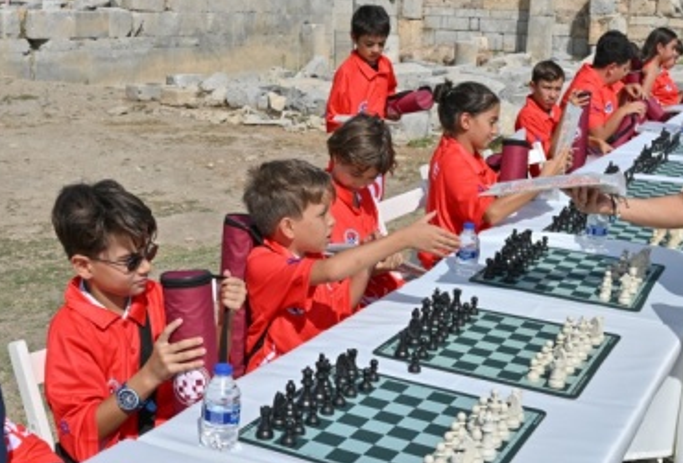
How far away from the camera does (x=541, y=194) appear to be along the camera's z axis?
5.62 meters

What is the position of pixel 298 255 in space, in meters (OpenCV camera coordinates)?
(-0.16, 0.09, 3.53)

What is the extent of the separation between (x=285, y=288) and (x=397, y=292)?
63cm

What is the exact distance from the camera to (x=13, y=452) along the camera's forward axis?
2.27 metres

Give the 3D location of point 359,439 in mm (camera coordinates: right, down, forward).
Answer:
(46, 570, 2599)

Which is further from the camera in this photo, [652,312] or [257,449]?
[652,312]

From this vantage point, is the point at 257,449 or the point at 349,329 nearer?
the point at 257,449

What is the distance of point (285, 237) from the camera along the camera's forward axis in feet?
11.1

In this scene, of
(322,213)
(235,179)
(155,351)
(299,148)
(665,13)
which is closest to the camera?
(155,351)

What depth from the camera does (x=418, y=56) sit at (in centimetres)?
2386

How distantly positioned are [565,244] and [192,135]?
8949 mm

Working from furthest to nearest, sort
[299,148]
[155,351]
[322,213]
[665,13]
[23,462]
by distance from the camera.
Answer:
[665,13], [299,148], [322,213], [155,351], [23,462]

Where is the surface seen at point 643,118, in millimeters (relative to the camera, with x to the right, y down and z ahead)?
(2544, -946, 8388)

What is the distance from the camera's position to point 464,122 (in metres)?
4.78

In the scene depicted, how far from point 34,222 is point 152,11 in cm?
1097

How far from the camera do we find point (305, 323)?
12.2 feet

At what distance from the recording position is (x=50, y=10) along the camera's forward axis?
17.3 m

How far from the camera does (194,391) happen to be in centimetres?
308

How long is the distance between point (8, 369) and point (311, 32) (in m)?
17.3

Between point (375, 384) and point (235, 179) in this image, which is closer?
point (375, 384)

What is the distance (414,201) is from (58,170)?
6.23 m

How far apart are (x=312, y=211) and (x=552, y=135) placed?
3.38 metres

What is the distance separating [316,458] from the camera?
247cm
